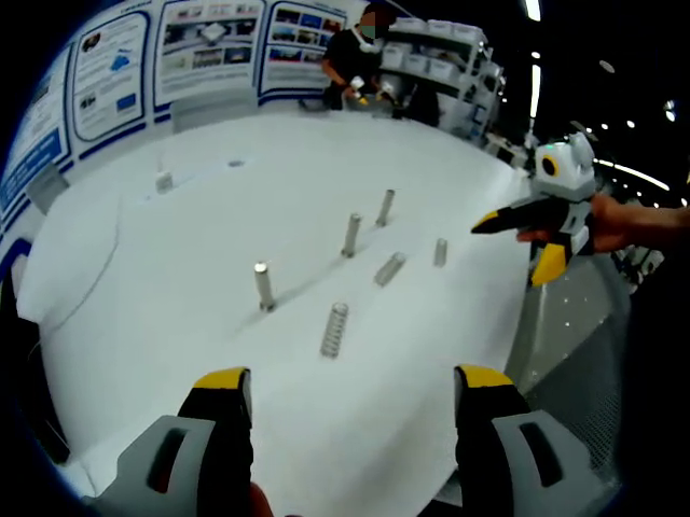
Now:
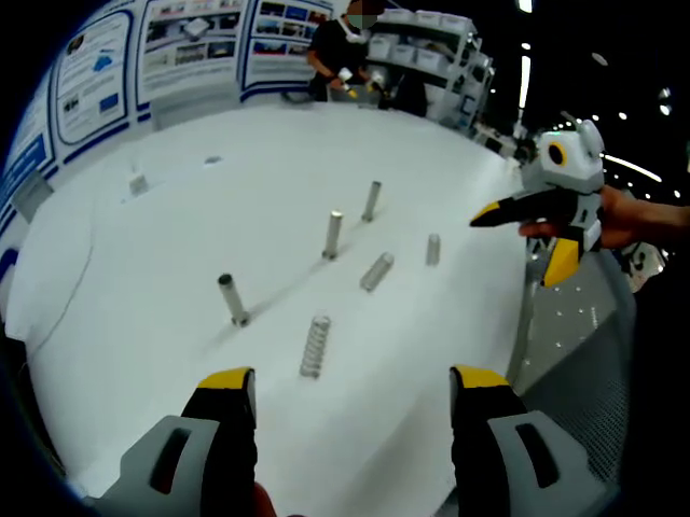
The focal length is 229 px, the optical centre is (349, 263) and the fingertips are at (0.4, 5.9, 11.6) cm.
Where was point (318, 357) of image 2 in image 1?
[337, 340]
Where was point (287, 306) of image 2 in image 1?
[309, 295]
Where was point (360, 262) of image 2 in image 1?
[375, 260]
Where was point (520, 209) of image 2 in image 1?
[517, 217]
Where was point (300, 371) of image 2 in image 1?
[320, 351]
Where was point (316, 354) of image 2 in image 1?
[335, 337]
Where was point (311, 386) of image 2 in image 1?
[329, 365]
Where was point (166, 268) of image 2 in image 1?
[195, 258]
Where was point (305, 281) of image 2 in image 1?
[326, 275]
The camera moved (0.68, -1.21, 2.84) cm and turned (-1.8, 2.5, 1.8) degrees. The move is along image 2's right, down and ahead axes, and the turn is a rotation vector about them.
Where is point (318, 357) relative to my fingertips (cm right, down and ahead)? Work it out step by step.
Same point in image 1: (337, 340)
Lens distortion: too large to triangulate
Estimated depth ≈ 17.3 cm
Right of the camera ≈ -2.4 cm
Down from the camera ≈ 7.6 cm
Offset = (right, down, depth) − fingertips = (-2.4, 7.6, 17.3) − (0.4, 5.9, 11.6) = (-2.8, 1.7, 5.7) cm
If I closed now, would that point be between the fingertips? no
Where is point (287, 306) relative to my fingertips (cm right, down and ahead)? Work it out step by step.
Same point in image 1: (309, 295)
Lens distortion: small
Corrected for the turn = (309, 295) rotated by (1.8, -2.5, -1.8) degrees = (300, 289)
Shift in y = 289 − 306 = -17 px
Pixels from centre = 289 − 263 = 26 px
Depth = (focal length × move down − pixels from centre × move ahead) / shift = (229 × (-1.21) − 26 × 2.84) / (-17) = (-277.09 − 73.84) / (-17) = -350.93 / (-17) = 20.6 cm
Right of the camera ≈ -5.8 cm
Down from the camera ≈ 4.0 cm
Offset = (right, down, depth) − fingertips = (-5.8, 4.0, 20.6) − (0.4, 5.9, 11.6) = (-6.2, -1.9, 9.0) cm
If I closed now, would that point be between the fingertips? no
